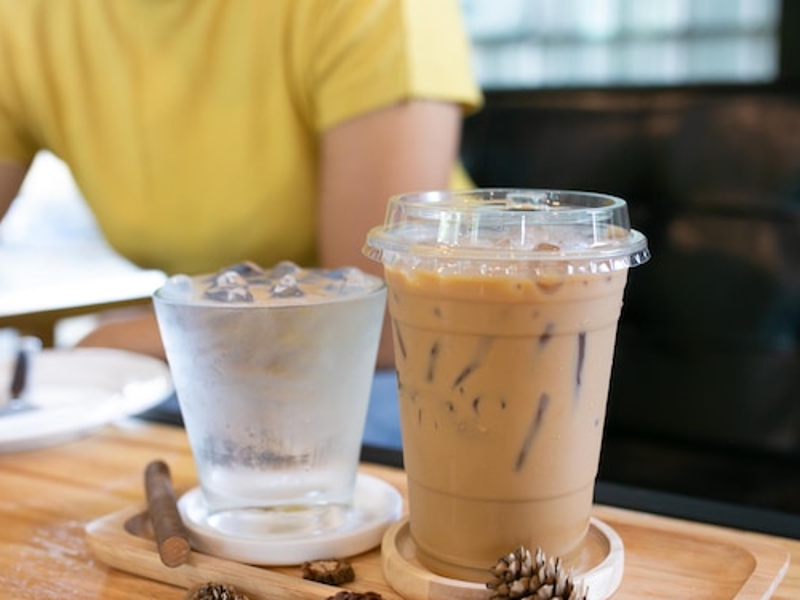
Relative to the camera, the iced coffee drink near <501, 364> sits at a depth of 0.584 m.
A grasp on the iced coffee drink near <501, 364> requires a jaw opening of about 0.081 m.
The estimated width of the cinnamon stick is 0.012 m.
